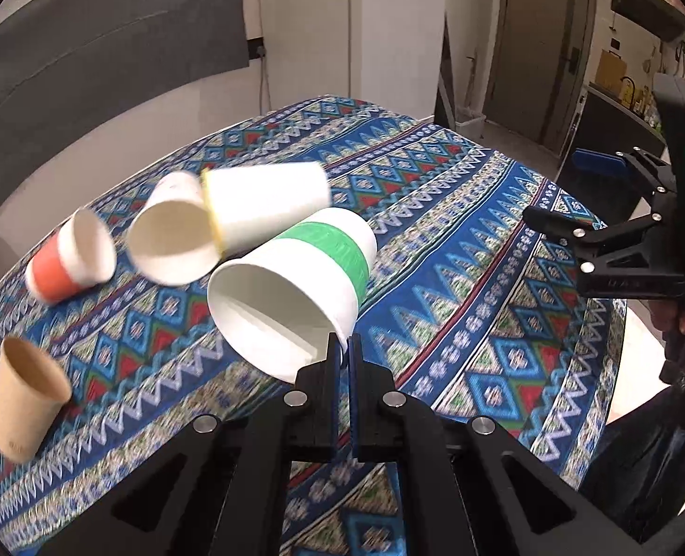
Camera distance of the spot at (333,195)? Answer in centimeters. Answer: 27.4 centimeters.
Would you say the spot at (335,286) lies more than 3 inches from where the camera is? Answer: Yes.
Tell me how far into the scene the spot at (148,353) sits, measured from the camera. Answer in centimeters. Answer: 16.6 centimeters.
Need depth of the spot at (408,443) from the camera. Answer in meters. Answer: 0.062 meters.
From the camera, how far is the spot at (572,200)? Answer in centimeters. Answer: 27.6 centimeters.
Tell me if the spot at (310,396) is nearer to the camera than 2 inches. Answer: No.
